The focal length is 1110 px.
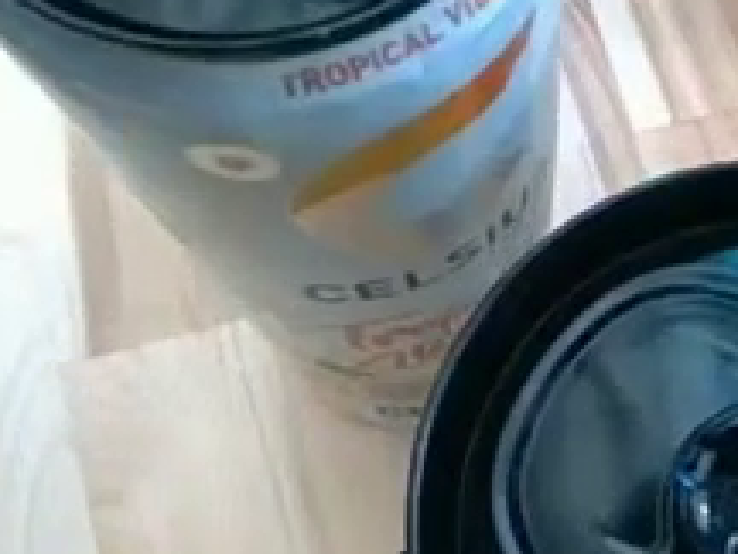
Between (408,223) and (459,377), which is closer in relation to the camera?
(459,377)

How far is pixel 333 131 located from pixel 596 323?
0.029 metres

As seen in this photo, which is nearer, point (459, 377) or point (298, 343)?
point (459, 377)

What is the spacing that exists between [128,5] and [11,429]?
0.171 meters

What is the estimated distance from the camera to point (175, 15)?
9.4cm

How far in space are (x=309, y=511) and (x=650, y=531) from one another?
0.161 m

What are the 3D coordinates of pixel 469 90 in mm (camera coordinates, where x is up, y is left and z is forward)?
(17, -9, 103)

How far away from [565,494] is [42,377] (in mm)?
186

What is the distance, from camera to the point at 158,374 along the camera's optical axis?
0.813 feet

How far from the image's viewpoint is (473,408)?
88 mm

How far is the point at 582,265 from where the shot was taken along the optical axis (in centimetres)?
8.8

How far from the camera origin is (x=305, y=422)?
0.789 ft

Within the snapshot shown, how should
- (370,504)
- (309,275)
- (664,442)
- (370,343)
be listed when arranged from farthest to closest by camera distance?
(370,504) > (370,343) > (309,275) > (664,442)

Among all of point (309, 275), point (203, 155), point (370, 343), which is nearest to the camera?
point (203, 155)

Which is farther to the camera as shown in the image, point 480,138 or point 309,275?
point 309,275

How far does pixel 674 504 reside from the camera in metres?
0.078

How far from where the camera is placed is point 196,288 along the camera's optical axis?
0.829ft

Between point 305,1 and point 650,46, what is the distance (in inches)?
7.16

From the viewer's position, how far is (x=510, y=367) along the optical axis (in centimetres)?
8.9

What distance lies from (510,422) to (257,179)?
36 millimetres

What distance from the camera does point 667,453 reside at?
0.081 meters

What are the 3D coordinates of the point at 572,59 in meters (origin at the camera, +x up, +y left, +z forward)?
(0.050, -0.047, 0.258)

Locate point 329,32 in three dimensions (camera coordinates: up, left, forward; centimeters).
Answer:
(1.8, 0.2, 9.0)
